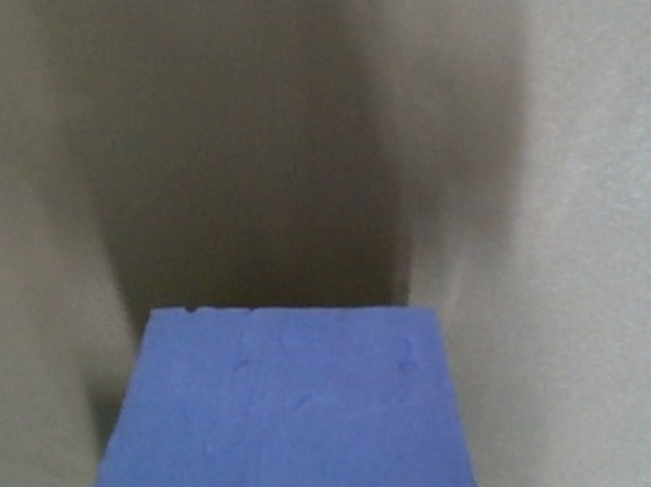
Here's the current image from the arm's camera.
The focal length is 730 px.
Operator: So how far away from us is the purple block located at 271,463 in this picture?
a: 54 mm
b: 118 mm
c: 257 mm
d: 558 mm
Robot: b
Operator: Relative to the camera, is the spot at pixel 377,296 farther off than the spot at pixel 14,431?
a: Yes
b: No
Robot: b
Operator: Estimate depth: the spot at pixel 222,384.
a: 87 mm
b: 133 mm
Robot: b
Operator: Find the depth of the spot at pixel 411,141.
a: 306 mm
b: 161 mm
Robot: b
